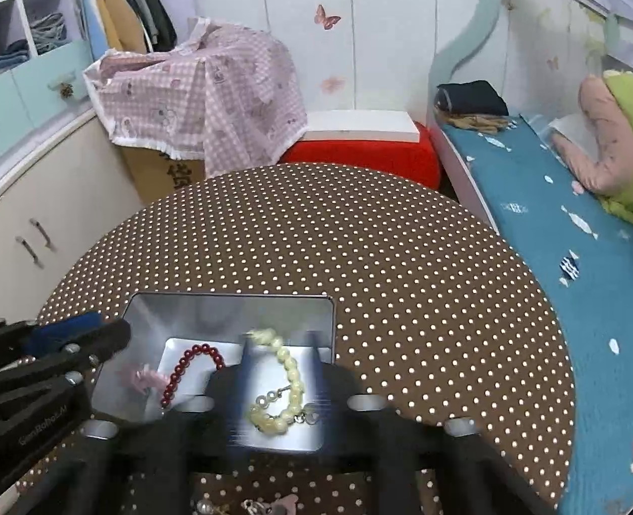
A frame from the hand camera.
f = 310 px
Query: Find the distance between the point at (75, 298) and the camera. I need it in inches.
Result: Roughly 11.1 in
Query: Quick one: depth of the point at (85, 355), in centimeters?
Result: Roughly 10.3 cm
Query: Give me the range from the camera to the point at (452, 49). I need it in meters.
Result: Roughly 1.160 m
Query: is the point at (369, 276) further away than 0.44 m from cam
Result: No
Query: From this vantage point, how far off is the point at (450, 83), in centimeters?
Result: Roughly 126.8 cm
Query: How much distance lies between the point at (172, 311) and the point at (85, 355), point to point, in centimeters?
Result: Roughly 10.8 cm
